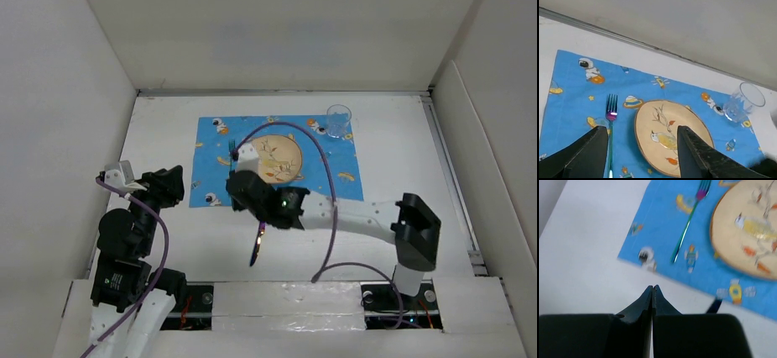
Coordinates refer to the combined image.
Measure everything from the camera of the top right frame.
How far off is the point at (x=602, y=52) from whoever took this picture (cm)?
~67.0 cm
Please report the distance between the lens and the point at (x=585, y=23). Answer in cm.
~71.9 cm
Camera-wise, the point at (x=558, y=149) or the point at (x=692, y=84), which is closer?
the point at (x=558, y=149)
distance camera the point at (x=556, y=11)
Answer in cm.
~69.5 cm
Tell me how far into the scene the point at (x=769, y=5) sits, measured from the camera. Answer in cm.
~76.0 cm
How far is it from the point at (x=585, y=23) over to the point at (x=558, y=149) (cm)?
~39.7 cm
